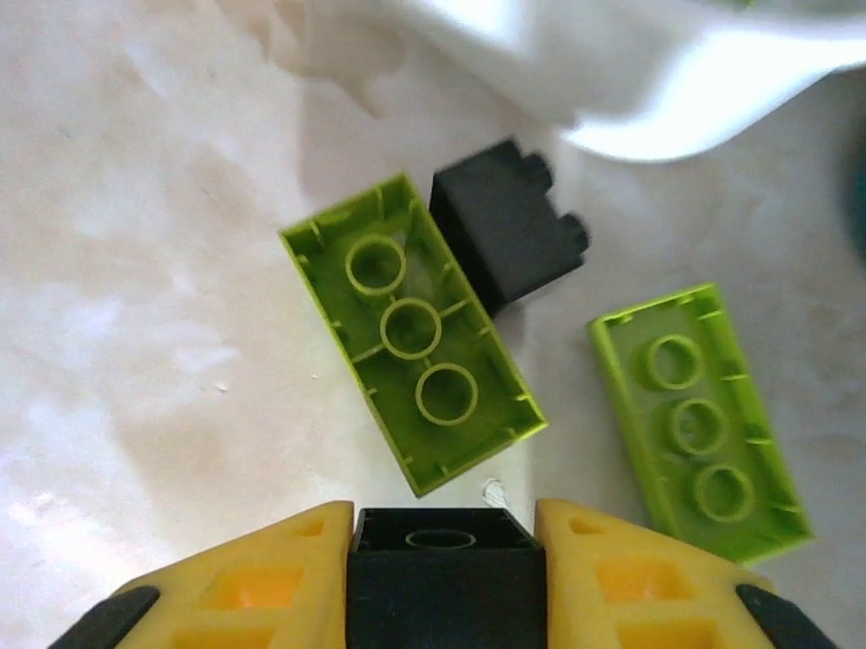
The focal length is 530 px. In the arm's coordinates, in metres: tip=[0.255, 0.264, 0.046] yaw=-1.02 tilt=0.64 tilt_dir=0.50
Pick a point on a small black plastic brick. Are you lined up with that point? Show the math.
Small black plastic brick: at (447, 583)
Spot straight below the gripper: (436, 531)
Error right in the picture ≈ 0.000 m
Error up in the picture ≈ -0.002 m
Picture right, in the arm's axes = (cos(yaw), sin(yaw)) = (cos(-1.02), sin(-1.02)) = (0.523, -0.852)
Picture up, in the arm's axes = (-sin(yaw), cos(yaw)) = (0.852, 0.523)
Move = error right · picture right + error up · picture up = 0.000 · (0.523, -0.852) + (-0.002) · (0.852, 0.523) = (-0.002, -0.001) m
New position = tip + move = (0.255, 0.264) + (-0.002, -0.001) = (0.253, 0.263) m
Length of the move = √((-0.002)² + (-0.001)²) = 0.002 m
Lined up (within 0.02 m)? 0.002 < 0.02, so yes
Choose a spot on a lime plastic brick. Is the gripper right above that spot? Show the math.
Lime plastic brick: at (413, 331)
Spot straight below the gripper: (436, 531)
Error right in the picture ≈ -0.004 m
Error up in the picture ≈ 0.039 m
Picture right, in the arm's axes = (cos(yaw), sin(yaw)) = (cos(-1.02), sin(-1.02)) = (0.523, -0.852)
Picture up, in the arm's axes = (-sin(yaw), cos(yaw)) = (0.852, 0.523)
Move = error right · picture right + error up · picture up = -0.004 · (0.523, -0.852) + 0.039 · (0.852, 0.523) = (0.031, 0.024) m
New position = tip + move = (0.255, 0.264) + (0.031, 0.024) = (0.286, 0.288) m
Length of the move = √(0.031² + 0.024²) = 0.039 m
Lined up (within 0.02 m)? 0.039 ≥ 0.02, so no
